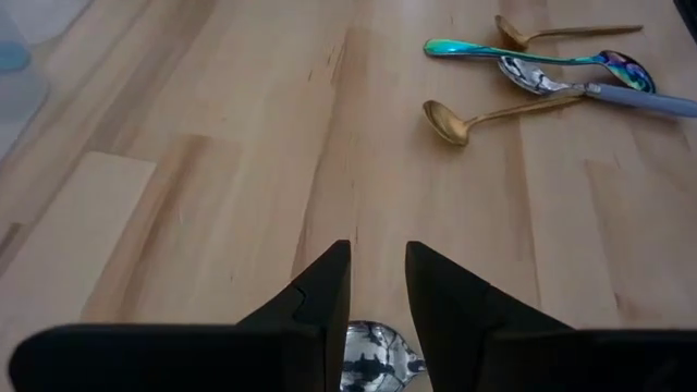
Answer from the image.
Query: To approach the teal handle at x=439, y=48 from the side away from the teal-handled iridescent spoon at x=621, y=64, do I come in from the left or right, in the camera view? Format: JSON
Result: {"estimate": "left"}
Query: Suppose the robot is aiming for the teal-handled iridescent spoon at x=621, y=64 but is positioned above the gold spoon at x=516, y=39 by mistake. To fix this, should it move left or right? Format: JSON
Result: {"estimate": "right"}
